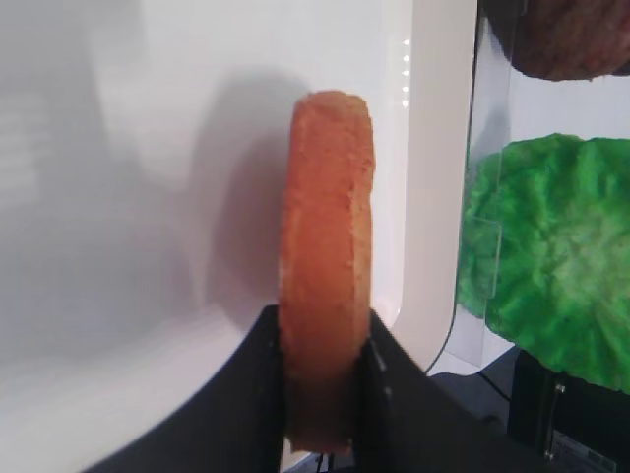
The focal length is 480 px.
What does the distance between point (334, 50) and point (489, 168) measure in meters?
0.112

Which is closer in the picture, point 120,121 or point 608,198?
point 120,121

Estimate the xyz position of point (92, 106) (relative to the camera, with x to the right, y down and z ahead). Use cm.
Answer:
(-5.9, -2.8, 12.8)

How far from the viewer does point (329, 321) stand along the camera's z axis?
9.1 centimetres

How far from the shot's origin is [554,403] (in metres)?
0.398

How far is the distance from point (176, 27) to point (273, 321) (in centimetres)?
8.7

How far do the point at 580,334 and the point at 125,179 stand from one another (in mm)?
220

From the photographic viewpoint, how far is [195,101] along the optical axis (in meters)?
0.145

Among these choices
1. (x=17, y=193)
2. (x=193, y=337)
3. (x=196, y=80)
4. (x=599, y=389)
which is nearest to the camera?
(x=17, y=193)

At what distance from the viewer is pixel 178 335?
6.43 inches

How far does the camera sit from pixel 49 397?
0.141 meters

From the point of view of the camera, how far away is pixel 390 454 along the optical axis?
65 mm

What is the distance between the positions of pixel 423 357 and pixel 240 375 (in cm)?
16.6

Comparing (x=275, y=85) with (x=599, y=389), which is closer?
(x=275, y=85)

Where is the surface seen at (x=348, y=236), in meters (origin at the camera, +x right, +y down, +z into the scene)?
(0.006, 0.004, 0.090)

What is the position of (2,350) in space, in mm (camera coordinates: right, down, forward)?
(-84, 36, 130)

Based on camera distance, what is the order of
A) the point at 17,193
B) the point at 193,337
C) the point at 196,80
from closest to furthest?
the point at 17,193 → the point at 196,80 → the point at 193,337

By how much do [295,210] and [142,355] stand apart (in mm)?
95

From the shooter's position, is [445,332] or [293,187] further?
[445,332]

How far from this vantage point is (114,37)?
0.127m

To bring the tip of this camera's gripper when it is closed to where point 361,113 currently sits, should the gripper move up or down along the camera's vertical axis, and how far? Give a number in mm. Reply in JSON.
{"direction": "up", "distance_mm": 50}

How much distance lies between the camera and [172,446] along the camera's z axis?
0.207ft

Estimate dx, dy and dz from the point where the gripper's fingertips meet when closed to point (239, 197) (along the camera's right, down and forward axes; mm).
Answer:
(-27, -34, 43)

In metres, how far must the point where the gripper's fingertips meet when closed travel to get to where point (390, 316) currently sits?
0.127

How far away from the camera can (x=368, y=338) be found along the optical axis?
0.098 metres

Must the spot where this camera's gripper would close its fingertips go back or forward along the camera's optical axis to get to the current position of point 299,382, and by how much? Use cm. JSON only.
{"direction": "back", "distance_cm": 2.7}

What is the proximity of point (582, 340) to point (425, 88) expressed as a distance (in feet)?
0.481
